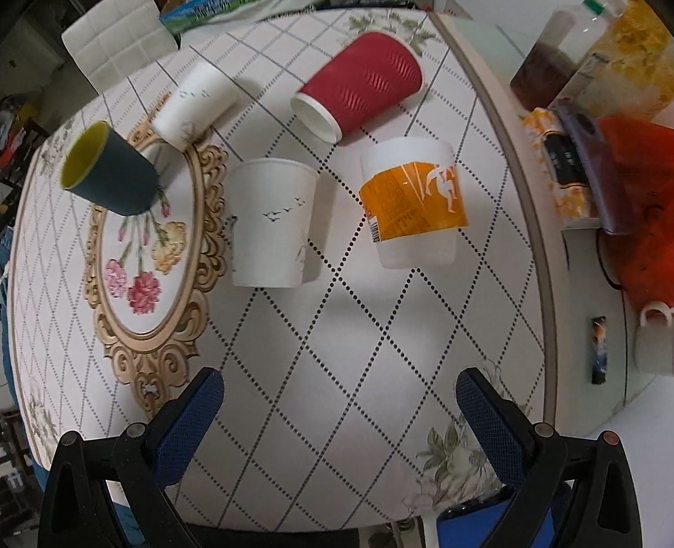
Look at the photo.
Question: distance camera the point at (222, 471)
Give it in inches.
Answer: 10.8 inches

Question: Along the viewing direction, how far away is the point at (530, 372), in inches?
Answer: 11.3 inches

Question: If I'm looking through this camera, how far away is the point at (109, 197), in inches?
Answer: 9.8 inches

